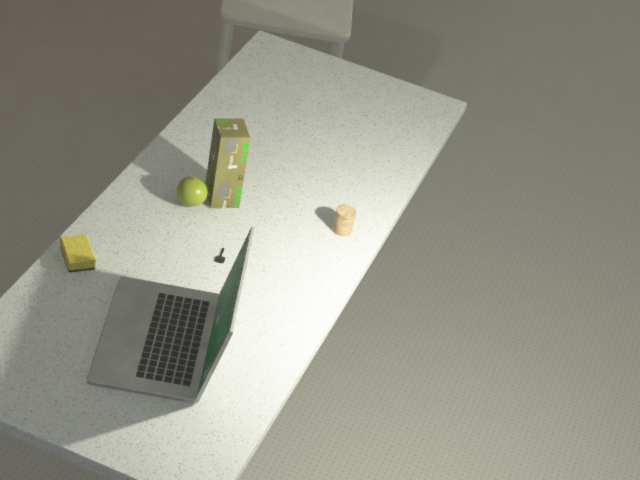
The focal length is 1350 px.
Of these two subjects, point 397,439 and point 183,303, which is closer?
point 183,303

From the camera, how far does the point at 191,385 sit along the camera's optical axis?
8.888 feet

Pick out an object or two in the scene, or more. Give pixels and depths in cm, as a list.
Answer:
- cylinder [344,220]: 315.9 cm
- sponge [77,253]: 294.0 cm

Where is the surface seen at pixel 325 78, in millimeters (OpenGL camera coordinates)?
(15, 448, -3732)

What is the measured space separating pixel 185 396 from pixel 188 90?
2.33m

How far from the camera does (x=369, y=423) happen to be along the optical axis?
3.70 meters

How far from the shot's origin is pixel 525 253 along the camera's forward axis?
14.489 feet

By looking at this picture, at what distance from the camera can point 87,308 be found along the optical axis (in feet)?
9.36

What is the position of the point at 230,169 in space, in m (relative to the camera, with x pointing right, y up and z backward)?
(-0.208, 0.164, -3.129)

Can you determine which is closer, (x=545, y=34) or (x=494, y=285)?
(x=494, y=285)

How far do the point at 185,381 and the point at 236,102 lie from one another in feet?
3.52

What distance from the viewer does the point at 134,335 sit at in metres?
2.79

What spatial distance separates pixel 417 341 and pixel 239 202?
1.00 m

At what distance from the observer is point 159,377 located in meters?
2.71

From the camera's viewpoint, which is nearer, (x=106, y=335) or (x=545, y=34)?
(x=106, y=335)

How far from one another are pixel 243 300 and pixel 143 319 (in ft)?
0.78

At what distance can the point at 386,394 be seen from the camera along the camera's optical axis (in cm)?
379.5

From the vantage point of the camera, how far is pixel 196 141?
11.138 feet
